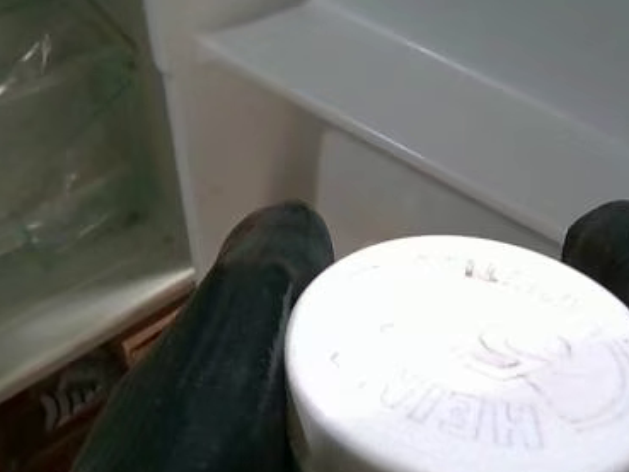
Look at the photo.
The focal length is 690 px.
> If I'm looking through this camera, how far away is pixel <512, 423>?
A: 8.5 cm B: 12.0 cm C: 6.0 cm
C: 6.0 cm
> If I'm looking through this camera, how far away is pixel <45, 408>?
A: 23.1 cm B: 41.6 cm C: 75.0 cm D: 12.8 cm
C: 75.0 cm
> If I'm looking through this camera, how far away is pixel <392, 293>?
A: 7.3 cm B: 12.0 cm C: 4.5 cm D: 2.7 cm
A: 7.3 cm
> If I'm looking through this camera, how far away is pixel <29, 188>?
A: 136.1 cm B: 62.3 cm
B: 62.3 cm
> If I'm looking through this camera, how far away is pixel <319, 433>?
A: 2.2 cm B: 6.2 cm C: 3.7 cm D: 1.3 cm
B: 6.2 cm
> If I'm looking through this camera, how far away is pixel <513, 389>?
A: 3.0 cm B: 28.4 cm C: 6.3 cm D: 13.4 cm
C: 6.3 cm
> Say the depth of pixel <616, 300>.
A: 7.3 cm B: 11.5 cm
A: 7.3 cm
